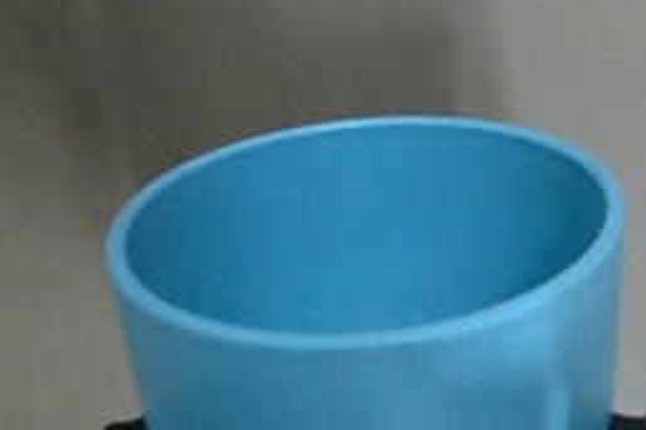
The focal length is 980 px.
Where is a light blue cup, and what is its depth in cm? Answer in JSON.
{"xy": [368, 308], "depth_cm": 18.8}
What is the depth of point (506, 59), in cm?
22.2
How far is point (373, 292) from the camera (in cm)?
18.8
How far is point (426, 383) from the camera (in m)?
0.12
